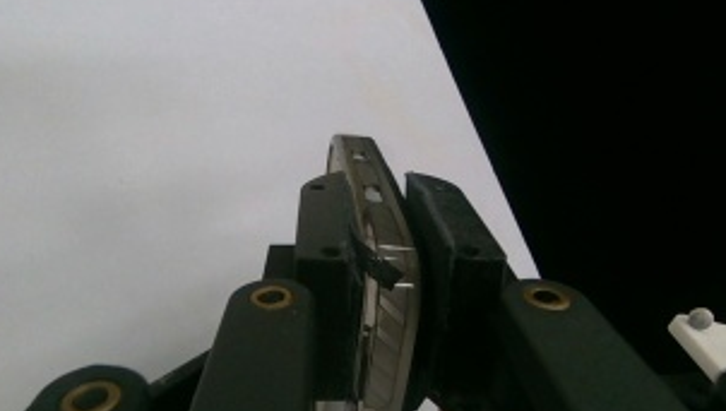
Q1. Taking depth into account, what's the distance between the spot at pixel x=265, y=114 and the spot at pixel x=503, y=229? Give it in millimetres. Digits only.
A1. 256

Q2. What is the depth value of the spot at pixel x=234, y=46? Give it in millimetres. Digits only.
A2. 291

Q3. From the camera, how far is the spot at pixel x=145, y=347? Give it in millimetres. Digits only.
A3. 203

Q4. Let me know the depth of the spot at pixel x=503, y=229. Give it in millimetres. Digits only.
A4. 464

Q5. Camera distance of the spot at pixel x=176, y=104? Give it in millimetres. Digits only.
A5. 250

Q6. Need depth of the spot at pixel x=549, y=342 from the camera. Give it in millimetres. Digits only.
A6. 67

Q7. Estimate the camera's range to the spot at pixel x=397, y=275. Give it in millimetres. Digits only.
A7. 82

